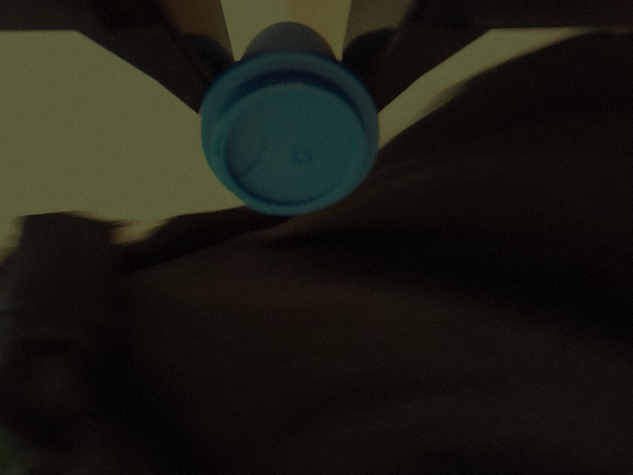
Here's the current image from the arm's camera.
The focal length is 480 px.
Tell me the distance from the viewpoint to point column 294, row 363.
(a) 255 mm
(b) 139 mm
a
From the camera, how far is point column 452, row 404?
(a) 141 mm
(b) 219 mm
b
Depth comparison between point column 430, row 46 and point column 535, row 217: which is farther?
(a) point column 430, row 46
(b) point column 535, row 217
b
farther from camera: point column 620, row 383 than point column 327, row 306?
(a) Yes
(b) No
b
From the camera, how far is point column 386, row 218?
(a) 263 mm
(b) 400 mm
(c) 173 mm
a
